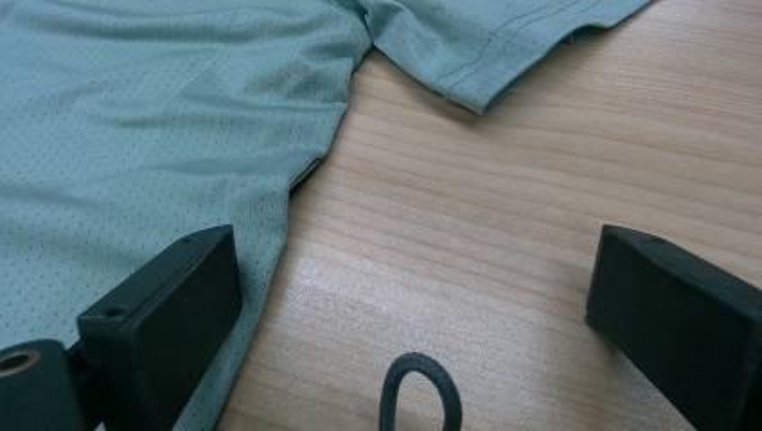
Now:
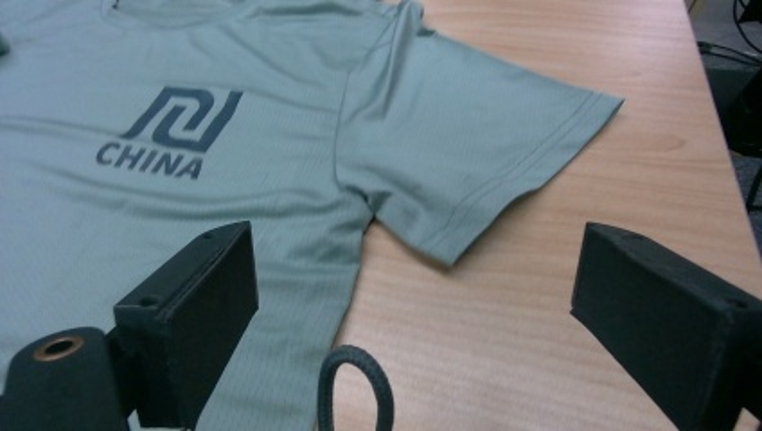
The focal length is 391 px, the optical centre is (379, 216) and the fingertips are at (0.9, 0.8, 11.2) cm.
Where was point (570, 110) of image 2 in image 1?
out of view
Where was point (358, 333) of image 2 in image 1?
[341, 195]
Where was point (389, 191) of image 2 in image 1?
[397, 6]
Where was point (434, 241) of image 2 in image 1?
[458, 76]
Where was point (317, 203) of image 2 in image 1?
[291, 20]
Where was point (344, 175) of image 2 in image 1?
out of view
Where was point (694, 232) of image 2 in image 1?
out of view
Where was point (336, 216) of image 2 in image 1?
[318, 36]
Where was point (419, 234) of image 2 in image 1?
[437, 66]
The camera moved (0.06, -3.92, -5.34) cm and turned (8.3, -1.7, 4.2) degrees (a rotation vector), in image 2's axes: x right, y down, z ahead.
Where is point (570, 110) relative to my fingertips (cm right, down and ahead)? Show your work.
In image 1: out of view, so can't triangulate
Estimated depth: about 23.7 cm
Right of the camera = (x - centre x) * depth / focal length = (570 - 379) * 23.7 / 391 = 11.6 cm
Down from the camera = (y - centre y) * depth / focal length = (110 - 216) * 23.7 / 391 = -6.4 cm
From the fingertips = (right, down, depth) - fingertips = (11.6, -6.4, 23.7) - (0.9, 0.8, 11.2) = (10.7, -7.2, 12.5) cm
Between the fingers? no
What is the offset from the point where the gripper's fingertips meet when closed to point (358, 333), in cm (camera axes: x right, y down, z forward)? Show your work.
In image 1: (341, 195)
Lens distortion: small
Corrected for the turn = (341, 195) rotated by (-8.3, 1.7, -4.2) degrees = (353, 254)
Disparity in y = 254 - 333 = -79 px
Pixels from centre = 254 - 216 = 38 px
Depth = (focal length * move down - pixels from centre * move ahead) / disparity = (391 * (-3.92) - 38 * (-5.34)) / (-79) = (-1532.72 - (-202.92)) / (-79) = -1329.8 / (-79) = 16.8 cm
Right of the camera = (x - centre x) * depth / focal length = (358 - 379) * 16.8 / 391 = -0.9 cm
Down from the camera = (y - centre y) * depth / focal length = (333 - 216) * 16.8 / 391 = 5.0 cm
From the fingertips = (right, down, depth) - fingertips = (-0.9, 5.0, 16.8) - (0.9, 0.8, 11.2) = (-1.8, 4.2, 5.6) cm
Between the fingers? no
